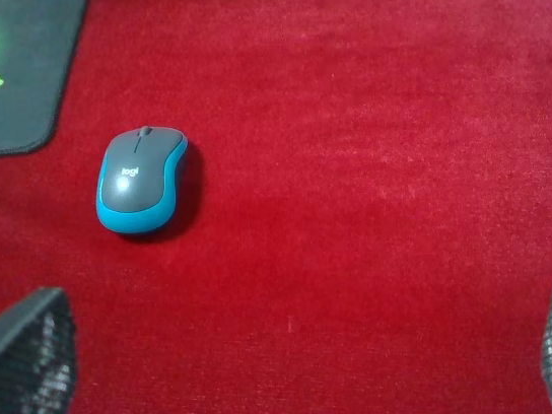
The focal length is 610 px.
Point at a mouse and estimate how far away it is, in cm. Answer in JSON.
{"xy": [142, 159], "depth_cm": 42.5}
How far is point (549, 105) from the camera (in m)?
0.465
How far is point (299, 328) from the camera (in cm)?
37.6
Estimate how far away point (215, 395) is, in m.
0.356
